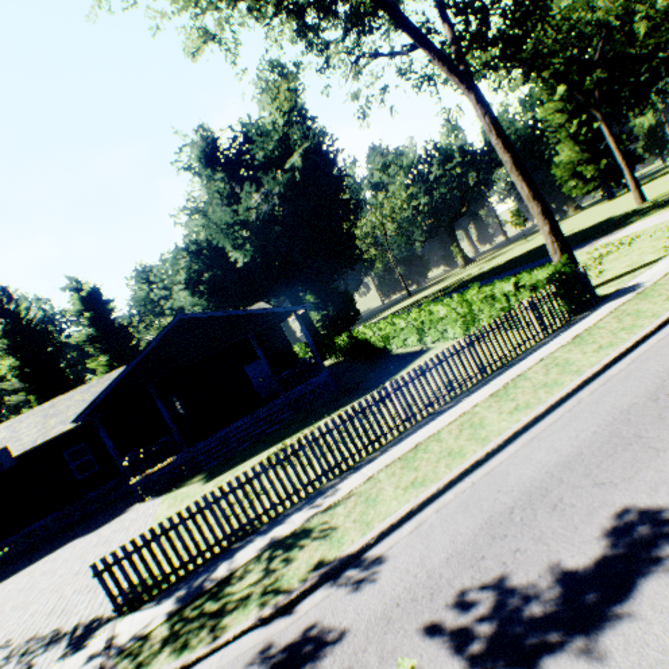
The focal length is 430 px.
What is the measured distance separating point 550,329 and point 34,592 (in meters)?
18.1

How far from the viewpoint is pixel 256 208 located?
109 ft

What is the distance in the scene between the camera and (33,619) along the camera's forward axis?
11.6 metres

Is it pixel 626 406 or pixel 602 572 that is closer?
pixel 602 572

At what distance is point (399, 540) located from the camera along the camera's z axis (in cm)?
645

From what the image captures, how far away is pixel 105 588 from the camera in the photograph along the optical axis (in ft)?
28.6

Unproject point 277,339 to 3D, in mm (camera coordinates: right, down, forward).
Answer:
(-3419, 311, 26561)

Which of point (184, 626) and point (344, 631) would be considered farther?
point (184, 626)

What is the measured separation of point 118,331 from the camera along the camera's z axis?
6019 centimetres

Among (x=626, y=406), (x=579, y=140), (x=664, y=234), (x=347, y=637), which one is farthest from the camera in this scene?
(x=579, y=140)

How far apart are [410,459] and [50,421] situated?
2260 cm

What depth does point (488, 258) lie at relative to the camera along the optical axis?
73762 millimetres

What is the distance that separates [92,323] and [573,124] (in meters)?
69.1

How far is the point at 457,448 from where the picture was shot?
8.15 metres

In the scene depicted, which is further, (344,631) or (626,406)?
(626,406)

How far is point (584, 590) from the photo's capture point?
4.01m

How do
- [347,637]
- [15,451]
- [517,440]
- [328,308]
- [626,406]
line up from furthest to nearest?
[328,308]
[15,451]
[517,440]
[626,406]
[347,637]

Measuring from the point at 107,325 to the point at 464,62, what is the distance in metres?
56.5

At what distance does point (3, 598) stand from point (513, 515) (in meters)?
18.3

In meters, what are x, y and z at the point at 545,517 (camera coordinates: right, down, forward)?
(2.66, 2.29, 5.26)

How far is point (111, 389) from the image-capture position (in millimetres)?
18781

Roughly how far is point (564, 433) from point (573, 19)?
132 feet

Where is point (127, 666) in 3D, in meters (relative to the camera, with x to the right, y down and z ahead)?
(-3.17, 5.13, 6.77)
